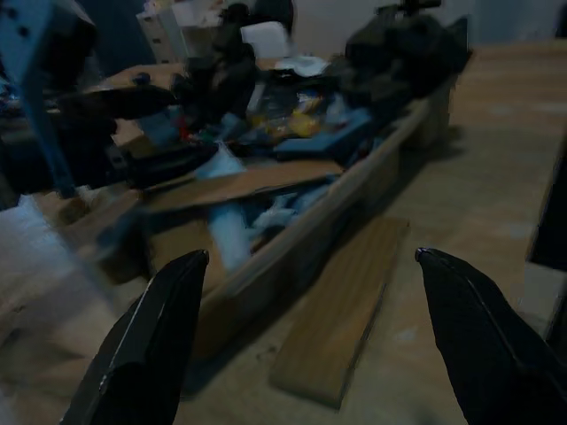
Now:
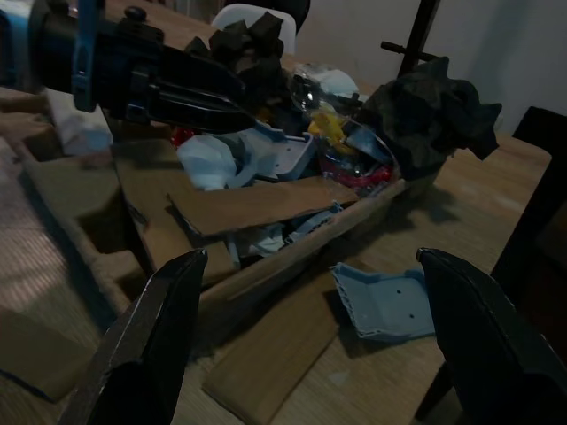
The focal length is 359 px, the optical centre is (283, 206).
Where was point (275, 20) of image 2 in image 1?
[232, 28]
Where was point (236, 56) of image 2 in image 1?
[212, 72]
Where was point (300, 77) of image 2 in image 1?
[276, 70]
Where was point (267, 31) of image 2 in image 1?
[229, 40]
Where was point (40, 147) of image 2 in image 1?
[72, 217]
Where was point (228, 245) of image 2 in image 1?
moved
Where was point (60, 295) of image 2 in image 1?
hidden
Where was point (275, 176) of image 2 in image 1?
moved
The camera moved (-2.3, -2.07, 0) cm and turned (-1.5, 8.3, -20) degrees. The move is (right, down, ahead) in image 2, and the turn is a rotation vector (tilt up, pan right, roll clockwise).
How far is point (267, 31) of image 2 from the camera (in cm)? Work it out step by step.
Match in image 1: (229, 40)
Lens distortion: small
With the camera's turn undone = (229, 40) rotated by (1.5, -8.3, 20) degrees = (239, 7)
Parallax in x = 239 − 267 = -28 px
Pixels from centre = 239 − 283 = -44 px
Depth = (focal length × move right − pixels from centre × move ahead) ÷ parallax = (359 × (-2.3) − (-44) × 0) ÷ (-28) = (-825.7 − 0) ÷ (-28) = -825.7 ÷ (-28) = 29.5 cm
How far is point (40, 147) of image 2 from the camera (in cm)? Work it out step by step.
Match in image 1: (72, 217)
Lens distortion: small
With the camera's turn undone = (72, 217) rotated by (1.5, -8.3, 20) degrees = (7, 118)
Parallax in x = 7 − 40 = -33 px
Pixels from centre = 7 − 283 = -276 px
Depth = (focal length × move right − pixels from centre × move ahead) ÷ parallax = (359 × (-2.3) − (-276) × 0) ÷ (-33) = (-825.7 − 0) ÷ (-33) = -825.7 ÷ (-33) = 25.0 cm
